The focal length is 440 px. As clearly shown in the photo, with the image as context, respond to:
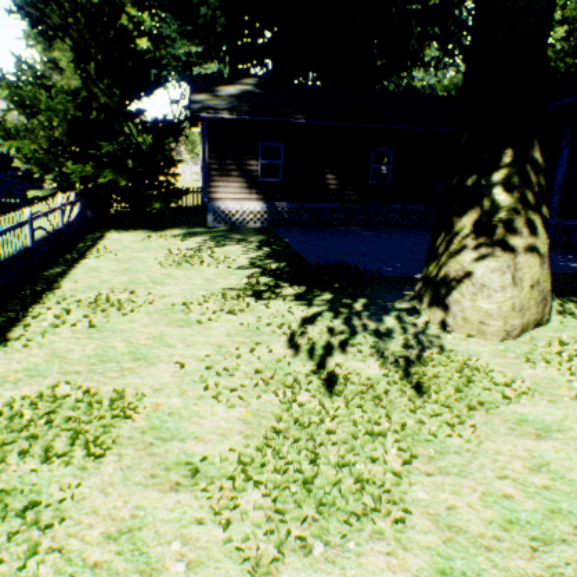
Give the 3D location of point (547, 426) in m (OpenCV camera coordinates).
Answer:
(3.09, 1.63, 5.30)

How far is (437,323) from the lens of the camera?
327 inches

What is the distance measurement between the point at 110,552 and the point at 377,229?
17.6m

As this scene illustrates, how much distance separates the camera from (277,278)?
1114 cm

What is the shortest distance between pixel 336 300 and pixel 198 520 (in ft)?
20.5

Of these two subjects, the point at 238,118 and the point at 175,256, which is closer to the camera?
the point at 175,256

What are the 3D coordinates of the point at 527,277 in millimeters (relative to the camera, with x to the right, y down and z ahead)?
(4437, -224, 8044)

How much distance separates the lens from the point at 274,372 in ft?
20.9

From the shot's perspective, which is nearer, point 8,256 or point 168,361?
point 168,361

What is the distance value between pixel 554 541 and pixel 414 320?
5111 millimetres

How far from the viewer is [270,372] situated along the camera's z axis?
6.42 m

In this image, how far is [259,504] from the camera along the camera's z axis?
4009mm

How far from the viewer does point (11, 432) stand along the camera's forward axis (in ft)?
16.1

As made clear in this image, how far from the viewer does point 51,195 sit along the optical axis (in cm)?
1547

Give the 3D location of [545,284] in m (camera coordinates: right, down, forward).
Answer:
(4.97, -0.10, 8.38)

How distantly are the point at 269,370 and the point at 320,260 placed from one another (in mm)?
7156

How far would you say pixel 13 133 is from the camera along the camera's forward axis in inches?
591

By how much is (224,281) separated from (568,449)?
7724mm

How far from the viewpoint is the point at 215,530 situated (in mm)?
3799

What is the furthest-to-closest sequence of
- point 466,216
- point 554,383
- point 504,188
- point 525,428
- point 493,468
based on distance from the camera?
1. point 466,216
2. point 504,188
3. point 554,383
4. point 525,428
5. point 493,468

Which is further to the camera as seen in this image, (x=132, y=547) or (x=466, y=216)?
(x=466, y=216)

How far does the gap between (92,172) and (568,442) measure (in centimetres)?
1527

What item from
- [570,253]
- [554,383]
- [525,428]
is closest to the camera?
[525,428]
